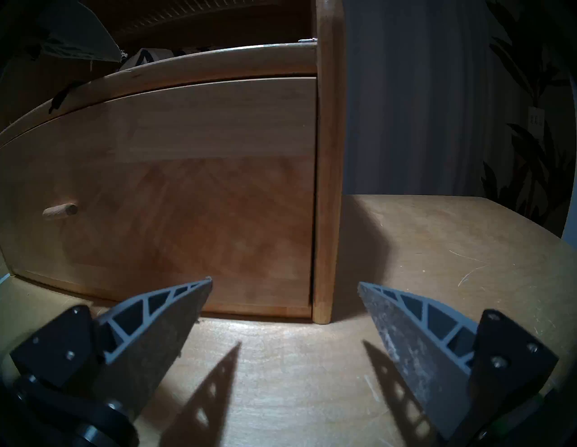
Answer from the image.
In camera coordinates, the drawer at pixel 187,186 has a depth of 12.1 cm.
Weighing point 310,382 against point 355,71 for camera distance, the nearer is point 310,382.
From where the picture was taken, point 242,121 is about 10.6 cm away.
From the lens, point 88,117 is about 10.9 cm away.
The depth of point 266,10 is 26.6 cm.
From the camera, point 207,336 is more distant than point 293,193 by 2.6 cm.
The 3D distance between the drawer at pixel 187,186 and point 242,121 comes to 4.8 cm.
